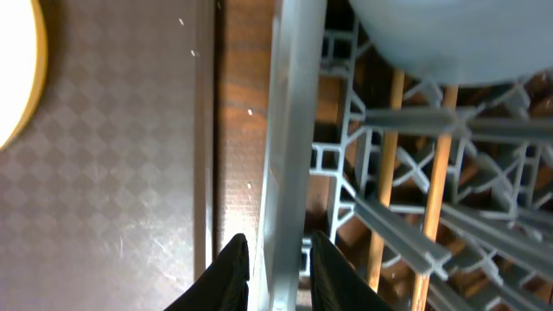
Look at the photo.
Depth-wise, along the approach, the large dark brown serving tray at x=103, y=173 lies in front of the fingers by 3.5 in.
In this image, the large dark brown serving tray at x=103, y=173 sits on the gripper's left.
